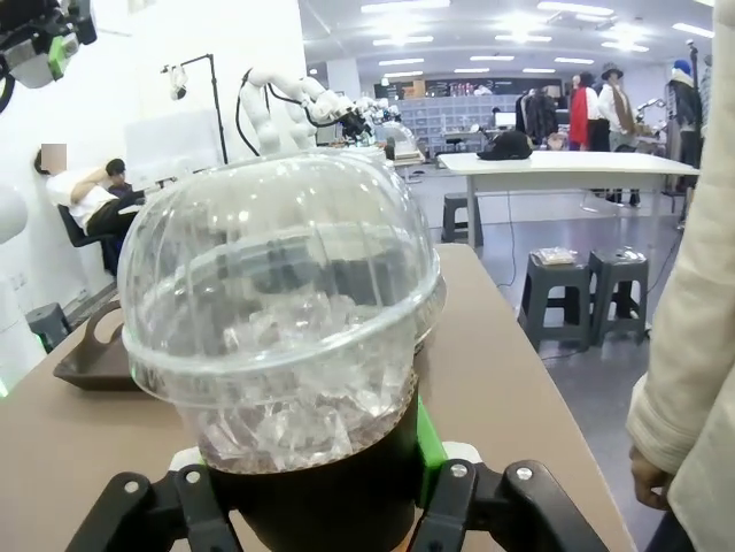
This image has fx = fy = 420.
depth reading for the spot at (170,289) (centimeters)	8.6
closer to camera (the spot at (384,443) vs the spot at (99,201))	spot at (384,443)
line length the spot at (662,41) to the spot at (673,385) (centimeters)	696.1
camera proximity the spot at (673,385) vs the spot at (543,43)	spot at (673,385)
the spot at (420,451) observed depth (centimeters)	10.9
